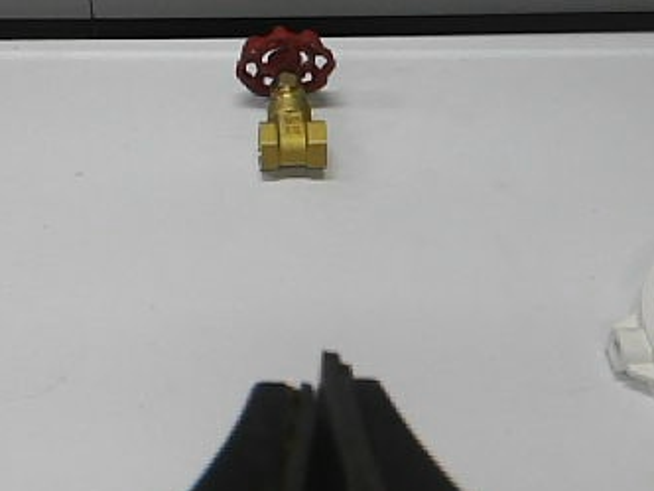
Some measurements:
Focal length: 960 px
The distance from the camera to pixel (192, 170) is 482 mm.
The range from the camera to pixel (621, 357) is 402 mm.
In this image, the depth of pixel (310, 302) is roughly 425 mm.
Of pixel (487, 399) and pixel (203, 18), the camera is farther from pixel (203, 18).
In camera coordinates, pixel (166, 233) has a depth of 449 mm.
Straight-line distance, pixel (166, 233) to pixel (192, 170): 46 mm.
From the viewpoint of this photo, pixel (481, 188) is 483 mm away.
